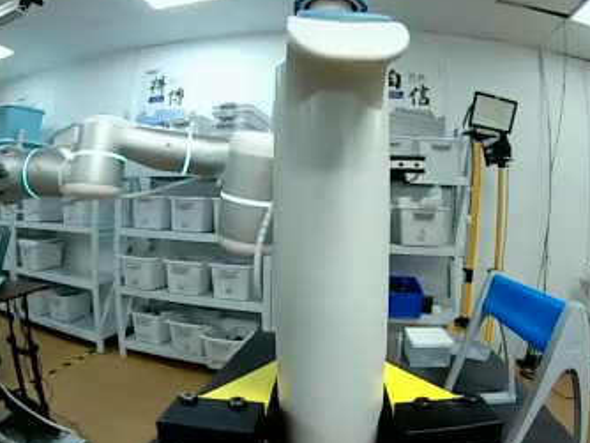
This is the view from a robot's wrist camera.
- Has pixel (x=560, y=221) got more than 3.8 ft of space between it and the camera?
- yes
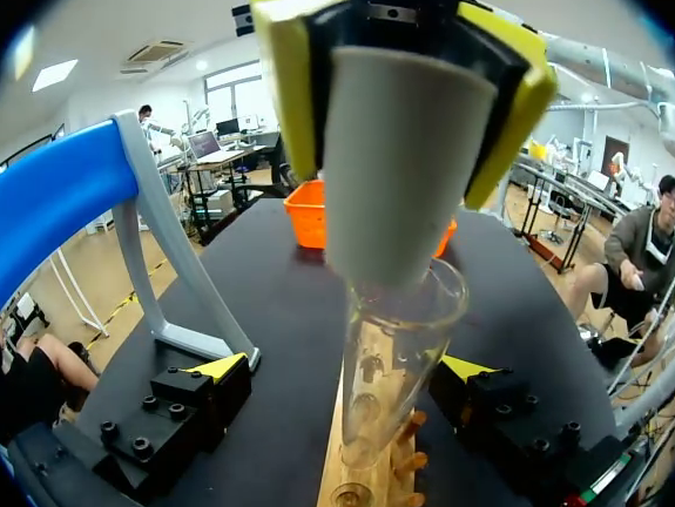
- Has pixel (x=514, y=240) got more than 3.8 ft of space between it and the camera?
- no
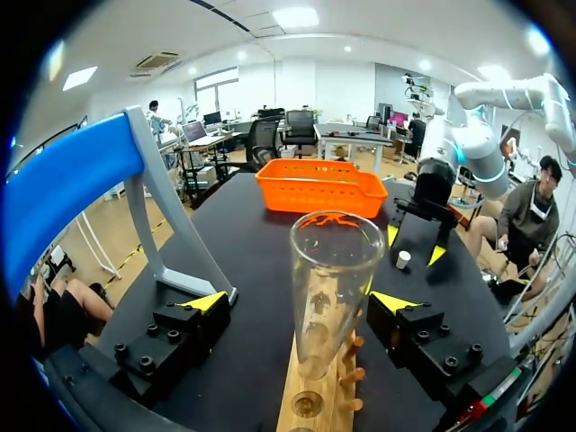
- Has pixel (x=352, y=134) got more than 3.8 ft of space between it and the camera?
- yes
